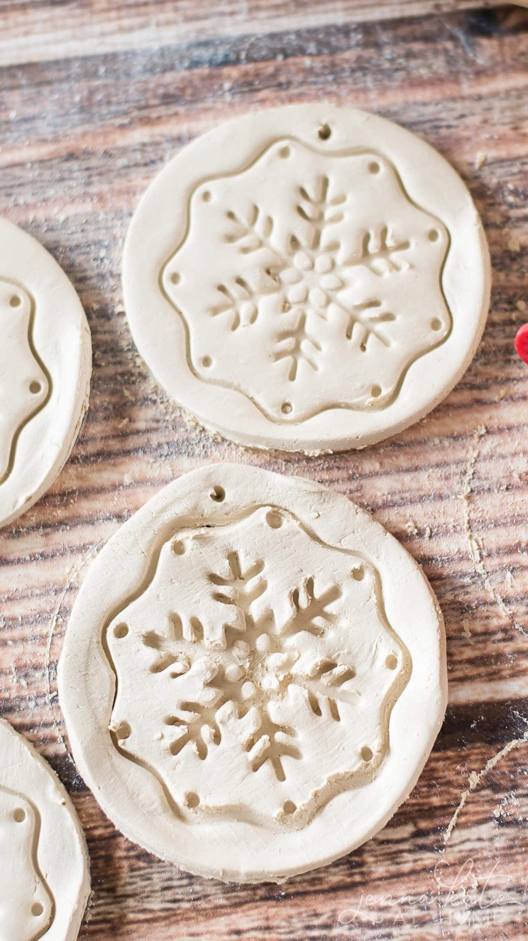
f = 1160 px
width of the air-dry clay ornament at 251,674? 7.6 centimeters
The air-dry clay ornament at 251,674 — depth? 21.7 centimeters
